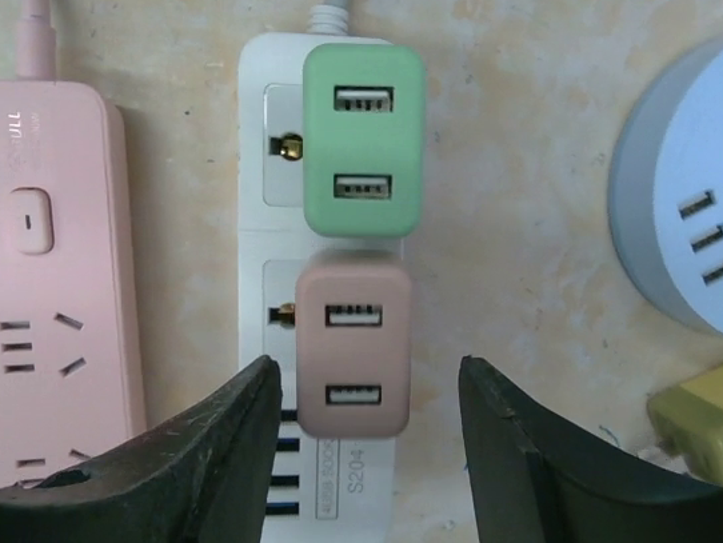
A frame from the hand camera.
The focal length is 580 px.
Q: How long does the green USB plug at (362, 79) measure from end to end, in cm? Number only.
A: 3.9
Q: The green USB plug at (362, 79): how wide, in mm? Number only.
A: 25
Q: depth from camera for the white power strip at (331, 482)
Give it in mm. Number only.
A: 184
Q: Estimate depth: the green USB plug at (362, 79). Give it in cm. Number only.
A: 11.7
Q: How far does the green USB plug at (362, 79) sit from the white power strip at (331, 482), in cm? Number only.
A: 12.4
